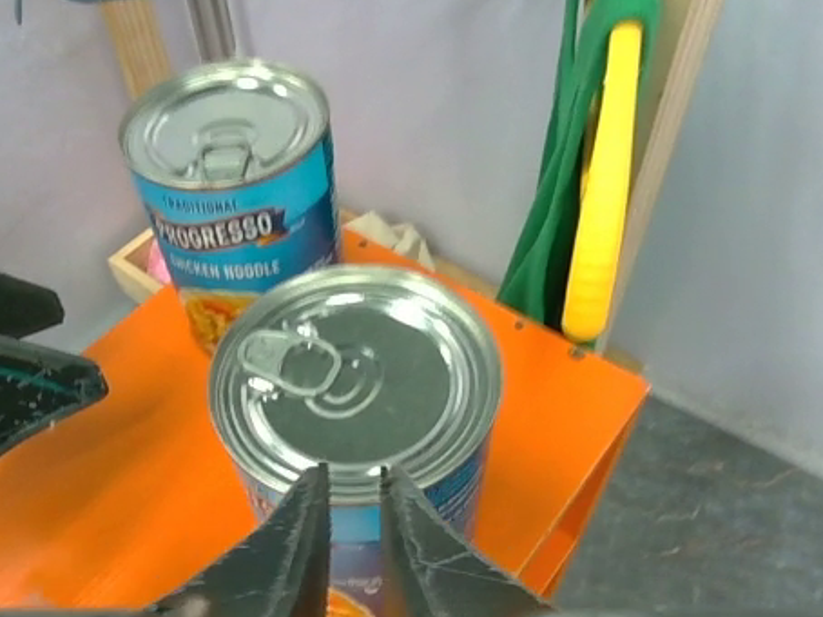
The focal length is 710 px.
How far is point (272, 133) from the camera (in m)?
0.281
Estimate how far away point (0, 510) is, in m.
0.311
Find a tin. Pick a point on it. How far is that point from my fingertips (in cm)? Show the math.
Where the fingertips would meet: pixel (353, 487), depth ≈ 14.9 cm
Tin: pixel (227, 142), depth ≈ 27.9 cm
Forward = object depth − fingertip depth = 27.9 − 14.9 = 13.0 cm
Right of the fingertips ≈ -5.2 cm
Down from the fingertips ≈ -12.1 cm
Straight-line distance = √(forward² + right² + down²) = √(13.0² + (-5.2)² + (-12.1)²) = 18.5 cm
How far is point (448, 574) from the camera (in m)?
0.090
